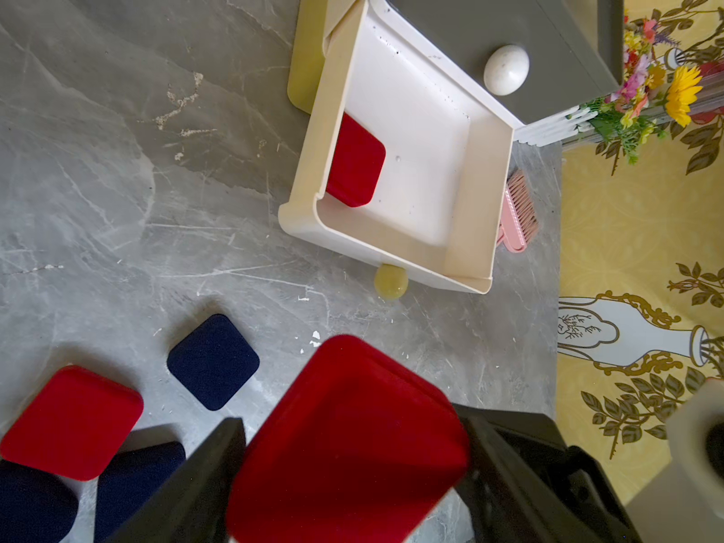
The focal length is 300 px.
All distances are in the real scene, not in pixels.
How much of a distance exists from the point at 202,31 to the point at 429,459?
0.339m

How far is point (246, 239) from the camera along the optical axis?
27.9 cm

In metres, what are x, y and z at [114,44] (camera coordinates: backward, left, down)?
(-0.218, 0.190, -0.163)

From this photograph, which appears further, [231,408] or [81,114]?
[231,408]

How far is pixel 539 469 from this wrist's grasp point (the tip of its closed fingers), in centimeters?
11.7

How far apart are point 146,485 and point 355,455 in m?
0.223

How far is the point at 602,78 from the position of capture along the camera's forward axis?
9.14 inches

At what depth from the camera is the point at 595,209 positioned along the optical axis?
0.710m

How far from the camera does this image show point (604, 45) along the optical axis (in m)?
0.256

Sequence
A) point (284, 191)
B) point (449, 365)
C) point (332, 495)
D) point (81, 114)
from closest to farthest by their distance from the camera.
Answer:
point (332, 495), point (81, 114), point (284, 191), point (449, 365)

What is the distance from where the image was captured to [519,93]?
0.253 m

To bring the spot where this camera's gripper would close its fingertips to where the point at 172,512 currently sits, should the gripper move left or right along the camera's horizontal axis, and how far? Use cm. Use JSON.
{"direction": "left", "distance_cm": 3.4}

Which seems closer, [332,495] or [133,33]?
[332,495]

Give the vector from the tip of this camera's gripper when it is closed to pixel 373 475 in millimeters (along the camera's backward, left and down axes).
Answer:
(15, -8, 2)

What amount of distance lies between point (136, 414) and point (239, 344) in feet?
0.262

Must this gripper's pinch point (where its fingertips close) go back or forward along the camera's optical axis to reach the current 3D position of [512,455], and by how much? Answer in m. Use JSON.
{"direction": "back", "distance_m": 0.017}

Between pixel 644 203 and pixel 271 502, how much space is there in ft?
2.777

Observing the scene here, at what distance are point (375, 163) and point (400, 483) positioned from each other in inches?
8.26

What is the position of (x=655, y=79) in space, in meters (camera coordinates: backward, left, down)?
(-0.458, -0.428, -0.264)

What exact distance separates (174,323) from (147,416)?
6.9 cm

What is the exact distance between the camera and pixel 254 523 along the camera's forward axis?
0.076 metres

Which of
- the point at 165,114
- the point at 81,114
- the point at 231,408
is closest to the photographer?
the point at 81,114

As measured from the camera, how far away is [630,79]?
413 mm

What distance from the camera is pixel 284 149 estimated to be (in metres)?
0.303

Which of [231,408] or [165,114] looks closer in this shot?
[165,114]

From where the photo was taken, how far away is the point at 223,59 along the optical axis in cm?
26.6

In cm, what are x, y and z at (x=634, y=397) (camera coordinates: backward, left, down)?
(-63.7, -53.8, 23.4)
